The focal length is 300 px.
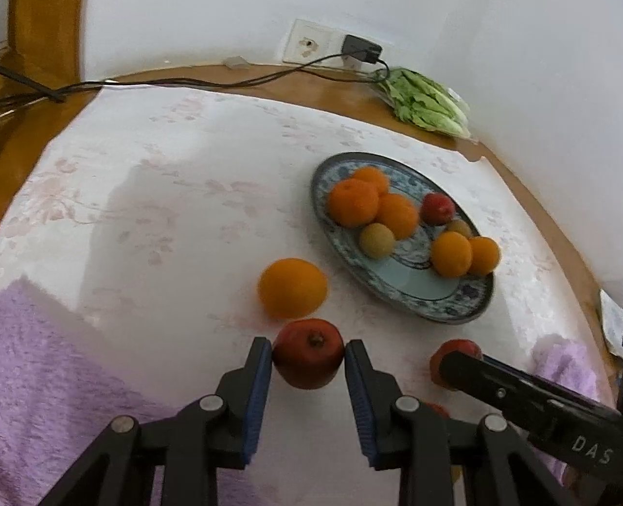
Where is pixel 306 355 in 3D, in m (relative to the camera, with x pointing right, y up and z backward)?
(-0.002, -0.039, -0.110)

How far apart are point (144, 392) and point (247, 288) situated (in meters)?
0.08

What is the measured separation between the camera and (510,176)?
0.54m

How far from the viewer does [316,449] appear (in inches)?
4.74

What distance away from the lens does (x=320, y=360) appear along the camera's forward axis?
110mm

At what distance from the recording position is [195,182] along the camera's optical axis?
0.20m

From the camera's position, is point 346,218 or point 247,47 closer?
point 346,218

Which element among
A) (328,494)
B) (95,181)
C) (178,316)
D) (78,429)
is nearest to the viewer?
(78,429)

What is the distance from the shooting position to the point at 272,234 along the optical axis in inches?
7.64

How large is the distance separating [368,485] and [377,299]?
4.54 inches

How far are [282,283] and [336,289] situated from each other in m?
0.05

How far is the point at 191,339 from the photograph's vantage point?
0.14 m

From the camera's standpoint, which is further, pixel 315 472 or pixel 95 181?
pixel 95 181

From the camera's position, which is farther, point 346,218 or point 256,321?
point 346,218

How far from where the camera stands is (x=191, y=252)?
165mm

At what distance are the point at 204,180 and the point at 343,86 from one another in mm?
380

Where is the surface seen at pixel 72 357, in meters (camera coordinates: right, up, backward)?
(-0.100, -0.042, -0.090)

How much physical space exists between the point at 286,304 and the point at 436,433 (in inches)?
3.70

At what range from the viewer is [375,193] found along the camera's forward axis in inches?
8.00

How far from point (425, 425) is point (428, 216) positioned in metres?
0.21

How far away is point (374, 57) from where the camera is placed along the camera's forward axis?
0.46 metres

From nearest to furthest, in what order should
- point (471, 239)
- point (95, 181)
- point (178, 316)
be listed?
point (178, 316) → point (95, 181) → point (471, 239)

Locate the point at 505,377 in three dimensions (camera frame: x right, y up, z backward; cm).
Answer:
(9.3, -5.8, -11.1)
